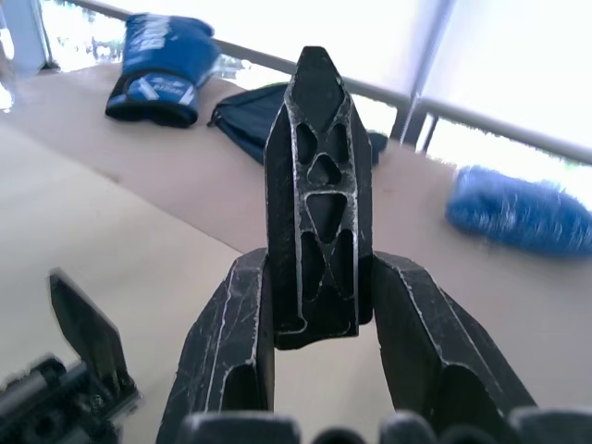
Query: Estimate the camera's range to pixel (x=573, y=33).
a. 213 millimeters b. 594 millimeters c. 992 millimeters d. 356 millimeters
Result: b. 594 millimeters
Query: Taking depth into account, what's the distance between pixel (x=453, y=19) and pixel (x=573, y=33)?
a. 190 millimeters b. 385 millimeters c. 94 millimeters
Result: a. 190 millimeters
Query: Which has the larger distance to the camera, pixel (x=510, y=43) or pixel (x=279, y=201)?
a. pixel (x=279, y=201) b. pixel (x=510, y=43)
Result: b. pixel (x=510, y=43)
Query: Tell me if pixel (x=571, y=213) is nearer to the camera than 200 millimeters.
a. Yes b. No
Result: b. No
Query: In this picture, how far from the camera is pixel (x=462, y=97)?
a. 1445 millimeters b. 709 millimeters
Result: b. 709 millimeters
Query: How far would I have to move to get from pixel (x=510, y=43) to pixel (x=279, y=201) in a straight line?
a. 484 millimeters b. 212 millimeters c. 733 millimeters d. 320 millimeters
Result: c. 733 millimeters
Query: Which is farther away in this picture, pixel (x=453, y=19) or pixel (x=281, y=343)?
a. pixel (x=281, y=343) b. pixel (x=453, y=19)
Result: b. pixel (x=453, y=19)
Query: If I drew a straight line from pixel (x=462, y=97) to pixel (x=571, y=213), how long would it be?
a. 187 millimeters b. 388 millimeters c. 91 millimeters d. 802 millimeters
Result: b. 388 millimeters
